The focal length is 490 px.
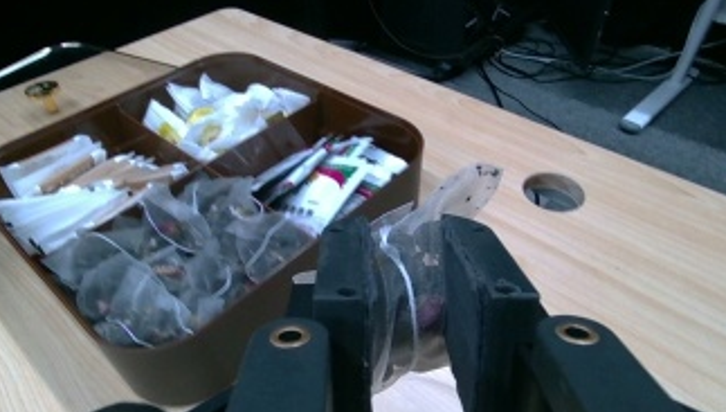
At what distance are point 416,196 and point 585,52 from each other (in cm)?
161.1

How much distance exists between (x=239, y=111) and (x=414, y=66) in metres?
1.539

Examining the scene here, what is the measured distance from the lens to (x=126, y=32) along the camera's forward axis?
1.144 metres

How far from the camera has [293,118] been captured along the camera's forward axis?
0.411 m

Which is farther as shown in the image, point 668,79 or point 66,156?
point 668,79

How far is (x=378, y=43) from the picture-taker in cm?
184.7

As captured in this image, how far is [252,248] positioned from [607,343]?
0.251 meters

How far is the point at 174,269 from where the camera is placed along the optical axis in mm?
291

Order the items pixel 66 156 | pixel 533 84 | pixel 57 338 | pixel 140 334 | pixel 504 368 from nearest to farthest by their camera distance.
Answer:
pixel 504 368 < pixel 140 334 < pixel 57 338 < pixel 66 156 < pixel 533 84

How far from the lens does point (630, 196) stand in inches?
15.74

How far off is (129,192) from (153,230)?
44 millimetres

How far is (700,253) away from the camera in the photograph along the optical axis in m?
0.354

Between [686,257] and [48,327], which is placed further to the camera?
[686,257]

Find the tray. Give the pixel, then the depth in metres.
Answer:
(225, 341), 0.260 metres

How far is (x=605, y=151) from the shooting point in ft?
1.458

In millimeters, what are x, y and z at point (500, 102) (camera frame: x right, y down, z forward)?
(491, -370, 1760)

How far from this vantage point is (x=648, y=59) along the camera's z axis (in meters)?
1.891

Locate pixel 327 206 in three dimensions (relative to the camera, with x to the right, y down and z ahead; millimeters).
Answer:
(-24, 0, 332)
